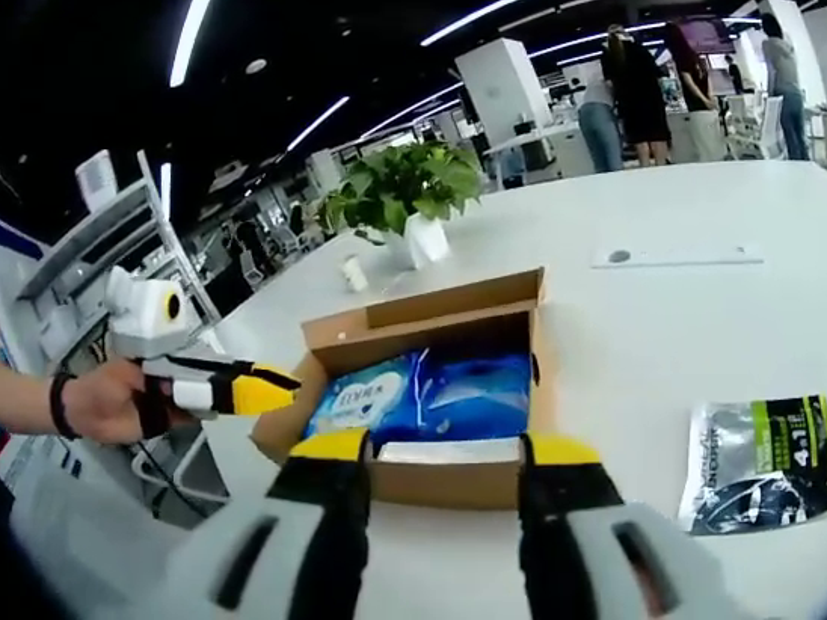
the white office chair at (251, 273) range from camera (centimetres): 430
